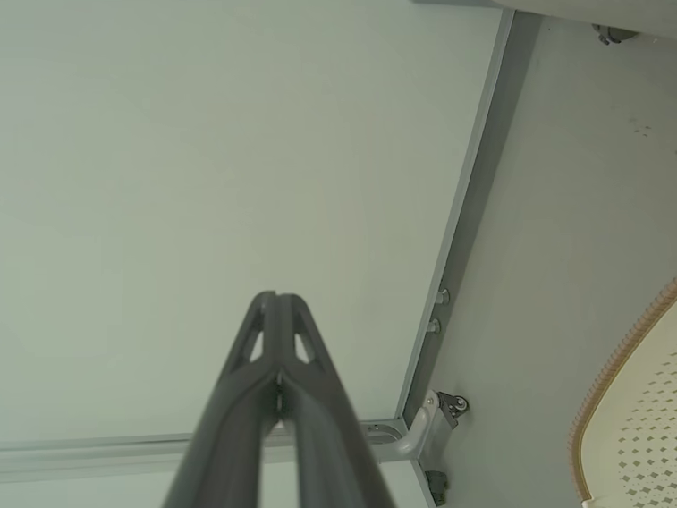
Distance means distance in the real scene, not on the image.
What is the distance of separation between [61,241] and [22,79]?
279 millimetres

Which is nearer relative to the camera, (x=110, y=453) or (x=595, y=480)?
(x=595, y=480)

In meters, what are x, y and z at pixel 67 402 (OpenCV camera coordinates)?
(-0.622, 0.346, 0.915)

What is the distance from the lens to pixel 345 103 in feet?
2.404

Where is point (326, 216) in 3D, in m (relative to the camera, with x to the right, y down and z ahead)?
(-0.023, -0.069, 0.829)

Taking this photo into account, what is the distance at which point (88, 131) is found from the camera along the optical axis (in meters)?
0.654

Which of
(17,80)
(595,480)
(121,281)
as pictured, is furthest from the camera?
(121,281)

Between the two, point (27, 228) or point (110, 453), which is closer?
point (27, 228)

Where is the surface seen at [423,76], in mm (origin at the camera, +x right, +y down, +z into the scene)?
(133, -283, 741)

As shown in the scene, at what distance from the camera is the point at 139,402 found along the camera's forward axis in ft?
3.147

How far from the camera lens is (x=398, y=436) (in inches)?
44.73

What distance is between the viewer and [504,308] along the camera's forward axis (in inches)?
33.79

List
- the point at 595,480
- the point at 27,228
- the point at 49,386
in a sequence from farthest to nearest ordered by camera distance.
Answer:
the point at 49,386 > the point at 27,228 > the point at 595,480

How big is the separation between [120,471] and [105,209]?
2.030 feet

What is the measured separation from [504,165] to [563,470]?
514mm

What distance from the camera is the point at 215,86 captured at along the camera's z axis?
67.0 cm

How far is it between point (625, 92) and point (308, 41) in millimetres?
422

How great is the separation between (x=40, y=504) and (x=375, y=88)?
3.510 feet

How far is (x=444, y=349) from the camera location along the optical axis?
106.8cm

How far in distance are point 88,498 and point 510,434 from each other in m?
0.871

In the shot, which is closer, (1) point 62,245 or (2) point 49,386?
(1) point 62,245

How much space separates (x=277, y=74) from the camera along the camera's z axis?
0.685m

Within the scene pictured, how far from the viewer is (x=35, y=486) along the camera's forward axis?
85.8 centimetres
